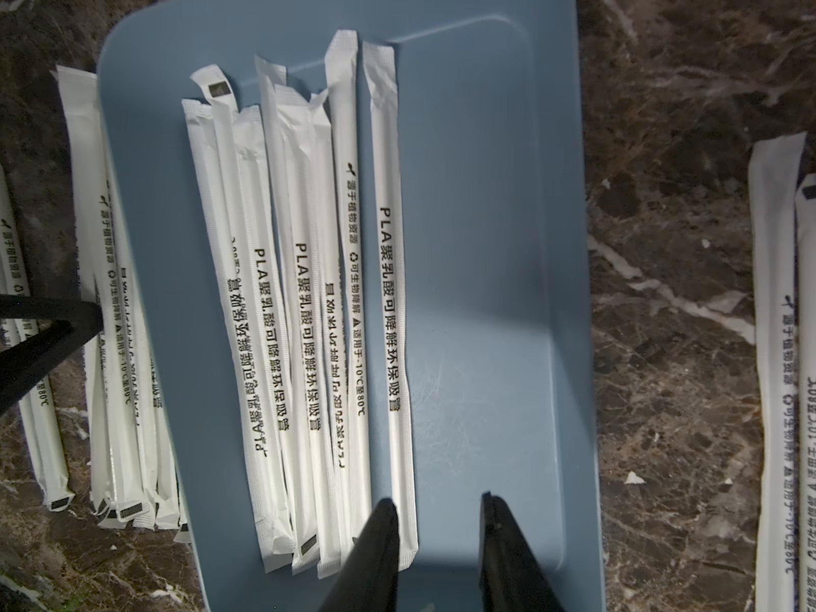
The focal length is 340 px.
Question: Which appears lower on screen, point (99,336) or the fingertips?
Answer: The fingertips

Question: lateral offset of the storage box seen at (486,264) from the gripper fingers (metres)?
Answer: Right: 0.022 metres

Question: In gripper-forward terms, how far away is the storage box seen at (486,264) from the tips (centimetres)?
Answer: 8.6 centimetres

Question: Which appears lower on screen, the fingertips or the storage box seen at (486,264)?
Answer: The fingertips

